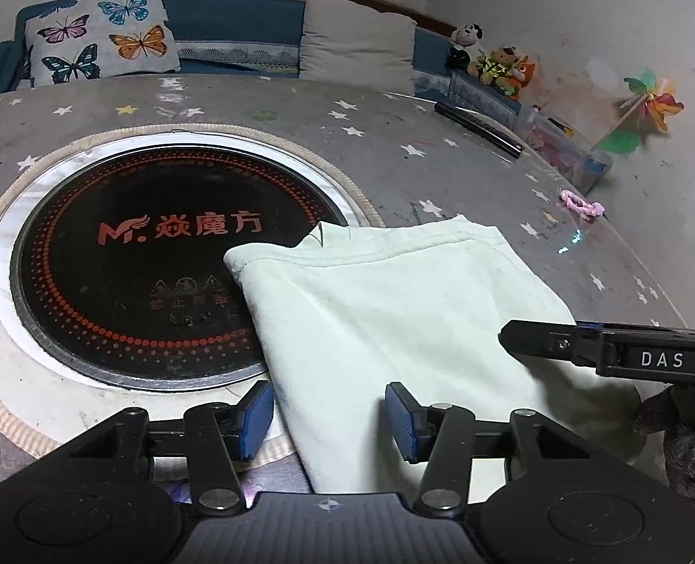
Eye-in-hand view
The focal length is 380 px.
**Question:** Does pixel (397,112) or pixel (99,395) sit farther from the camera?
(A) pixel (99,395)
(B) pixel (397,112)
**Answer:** B

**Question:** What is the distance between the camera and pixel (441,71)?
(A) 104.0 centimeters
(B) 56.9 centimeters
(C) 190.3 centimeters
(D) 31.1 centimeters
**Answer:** C

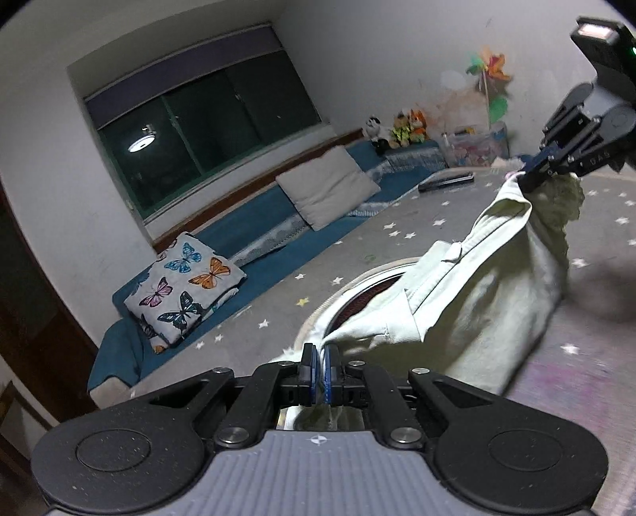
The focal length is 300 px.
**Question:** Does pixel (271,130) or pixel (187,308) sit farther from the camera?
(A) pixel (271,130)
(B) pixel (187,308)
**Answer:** A

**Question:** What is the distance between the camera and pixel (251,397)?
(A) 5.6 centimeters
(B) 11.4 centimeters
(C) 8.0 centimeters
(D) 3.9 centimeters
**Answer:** C

